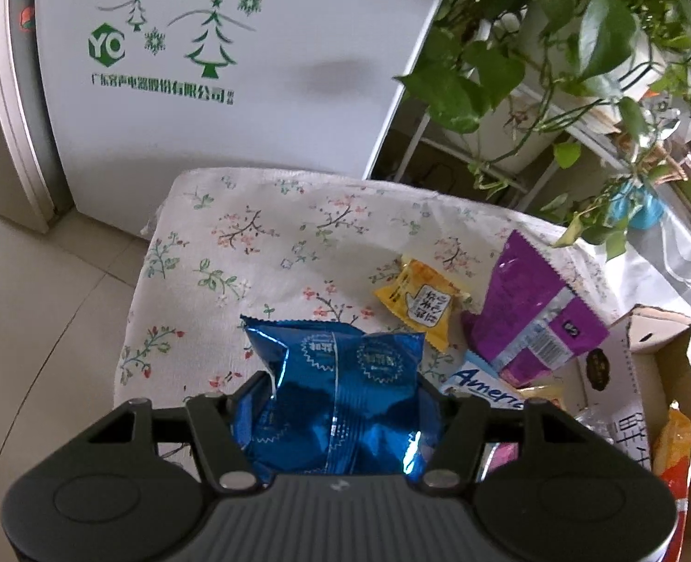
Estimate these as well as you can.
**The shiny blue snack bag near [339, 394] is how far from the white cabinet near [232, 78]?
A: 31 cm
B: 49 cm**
A

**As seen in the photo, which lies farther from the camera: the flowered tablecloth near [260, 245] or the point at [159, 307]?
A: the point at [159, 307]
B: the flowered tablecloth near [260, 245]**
B

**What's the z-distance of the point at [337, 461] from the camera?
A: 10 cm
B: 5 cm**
A

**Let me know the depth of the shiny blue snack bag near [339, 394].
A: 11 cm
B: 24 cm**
A

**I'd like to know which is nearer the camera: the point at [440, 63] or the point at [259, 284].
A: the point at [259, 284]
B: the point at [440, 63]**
A

